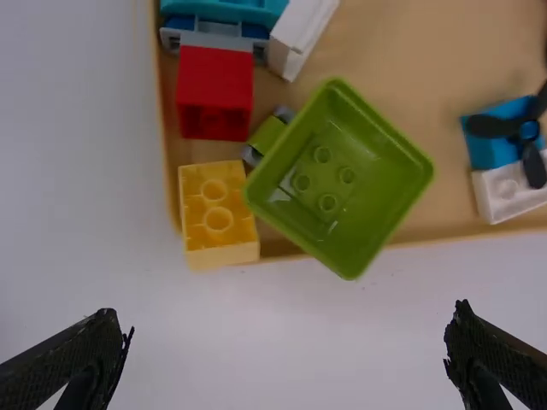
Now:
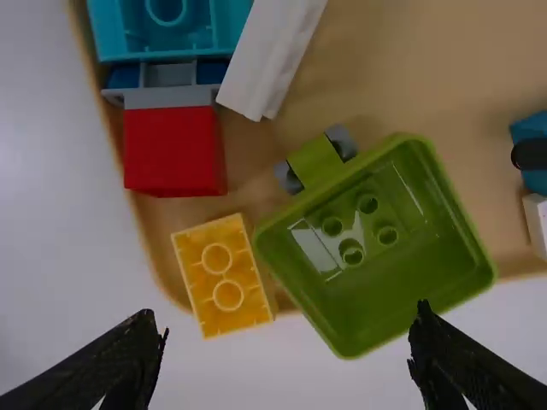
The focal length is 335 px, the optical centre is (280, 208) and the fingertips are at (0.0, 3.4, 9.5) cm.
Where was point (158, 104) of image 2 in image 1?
[209, 45]
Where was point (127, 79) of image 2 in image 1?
[183, 24]
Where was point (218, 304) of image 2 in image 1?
[207, 226]
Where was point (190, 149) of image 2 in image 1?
[232, 81]
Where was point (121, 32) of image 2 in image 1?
out of view
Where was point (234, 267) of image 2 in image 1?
[229, 200]
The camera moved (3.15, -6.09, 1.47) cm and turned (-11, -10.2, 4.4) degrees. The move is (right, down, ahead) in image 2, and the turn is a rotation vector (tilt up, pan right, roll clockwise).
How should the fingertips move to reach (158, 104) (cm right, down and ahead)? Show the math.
In image 1: (209, 45)
Lens distortion: small
With the camera's turn undone = (209, 45) rotated by (11, 10.2, -4.4) degrees = (249, -33)
Parallax in y = -33 - 104 = -137 px
Pixels from centre = -33 - 208 = -241 px
Depth = (focal length * move down - pixels from centre * move ahead) / parallax = (335 * (-6.09) - (-241) * 1.47) / (-137) = (-2040.15 - (-354.27)) / (-137) = -1685.88 / (-137) = 12.3 cm
Right of the camera = (x - centre x) * depth / focal length = (158 - 280) * 12.3 / 335 = -4.5 cm
Down from the camera = (y - centre y) * depth / focal length = (104 - 208) * 12.3 / 335 = -3.8 cm
Offset = (right, down, depth) - fingertips = (-4.5, -3.8, 12.3) - (0.0, 3.4, 9.5) = (-4.5, -7.2, 2.8) cm
Would closing now pinch that exact spot? no
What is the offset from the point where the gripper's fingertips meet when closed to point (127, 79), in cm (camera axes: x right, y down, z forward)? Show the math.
In image 1: (183, 24)
Lens distortion: small
With the camera's turn undone = (183, 24) rotated by (11, 10.2, -4.4) degrees = (219, -53)
Parallax in y = -53 - 79 = -132 px
Pixels from centre = -53 - 208 = -261 px
Depth = (focal length * move down - pixels from centre * move ahead) / parallax = (335 * (-6.09) - (-261) * 1.47) / (-132) = (-2040.15 - (-383.67)) / (-132) = -1656.48 / (-132) = 12.5 cm
Right of the camera = (x - centre x) * depth / focal length = (127 - 280) * 12.5 / 335 = -5.7 cm
Down from the camera = (y - centre y) * depth / focal length = (79 - 208) * 12.5 / 335 = -4.8 cm
Offset = (right, down, depth) - fingertips = (-5.7, -4.8, 12.5) - (0.0, 3.4, 9.5) = (-5.7, -8.2, 3.0) cm
Would closing now pinch that exact spot? no
